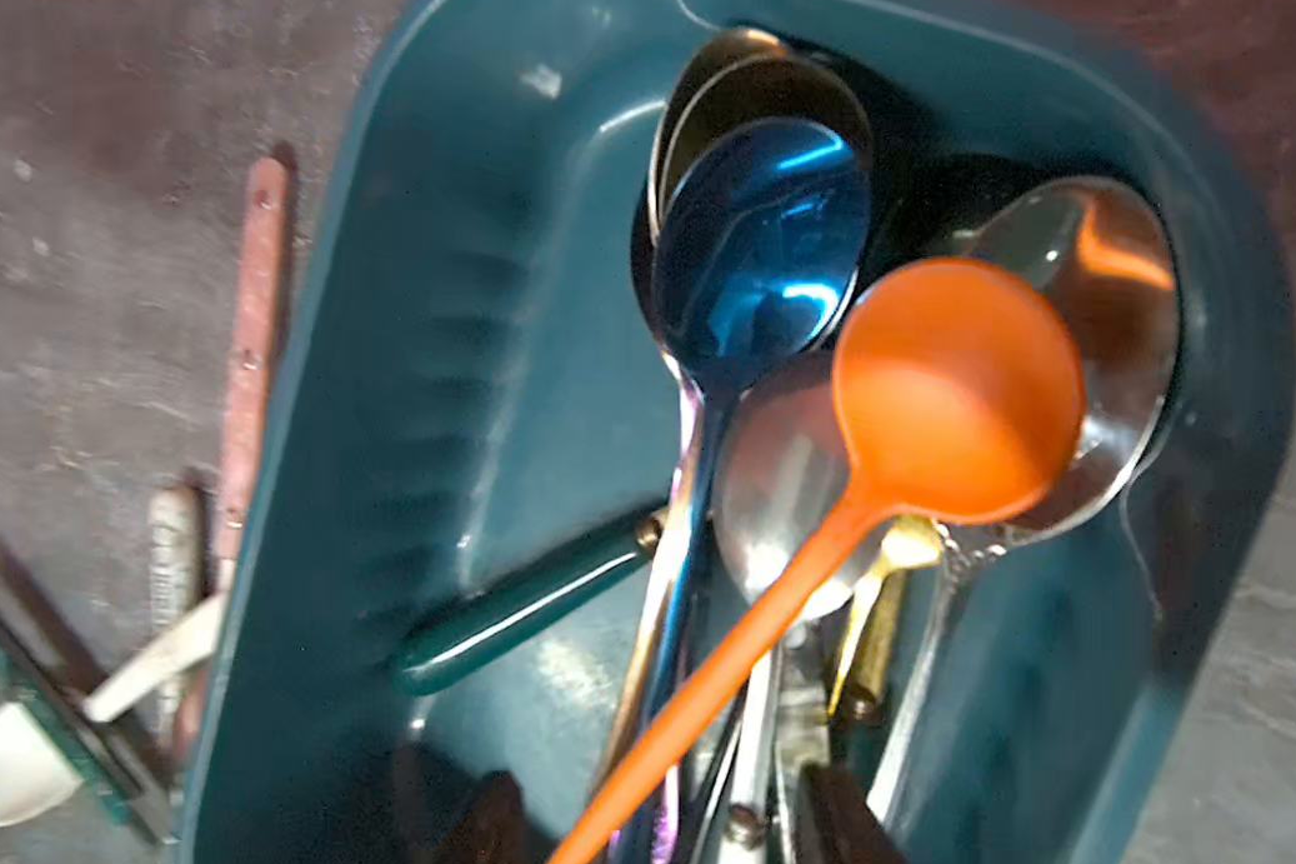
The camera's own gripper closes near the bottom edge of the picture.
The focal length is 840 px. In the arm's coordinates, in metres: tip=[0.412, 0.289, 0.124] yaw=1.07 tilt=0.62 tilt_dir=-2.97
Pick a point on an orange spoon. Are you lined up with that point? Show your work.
Orange spoon: pixel (960, 399)
Where the gripper would land if lowered vertically: (823, 623)
Error right in the image ≈ 0.027 m
Error up in the image ≈ 0.044 m
Image right, in the arm's axes = (cos(yaw), sin(yaw)) = (cos(1.07), sin(1.07)) = (0.480, 0.877)
Image up, in the arm's axes = (-sin(yaw), cos(yaw)) = (-0.877, 0.480)
Move = error right · image right + error up · image up = 0.027 · (0.480, 0.877) + 0.044 · (-0.877, 0.480) = (-0.026, 0.045) m
New position = tip + move = (0.412, 0.289) + (-0.026, 0.045) = (0.386, 0.334) m
Distance to move = √((-0.026)² + 0.045²) = 0.052 m
Lined up (within 0.02 m)? 0.052 ≥ 0.02, so no
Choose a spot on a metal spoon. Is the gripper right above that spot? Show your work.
Metal spoon: pixel (1076, 238)
Where the gripper would land if lowered vertically: (823, 623)
Error right in the image ≈ 0.045 m
Error up in the image ≈ 0.067 m
Image right, in the arm's axes = (cos(yaw), sin(yaw)) = (cos(1.07), sin(1.07)) = (0.480, 0.877)
Image up, in the arm's axes = (-sin(yaw), cos(yaw)) = (-0.877, 0.480)
Move = error right · image right + error up · image up = 0.045 · (0.480, 0.877) + 0.067 · (-0.877, 0.480) = (-0.037, 0.072) m
New position = tip + move = (0.412, 0.289) + (-0.037, 0.072) = (0.375, 0.361) m
Distance to move = √((-0.037)² + 0.072²) = 0.081 m
Lined up (within 0.02 m)? 0.081 ≥ 0.02, so no
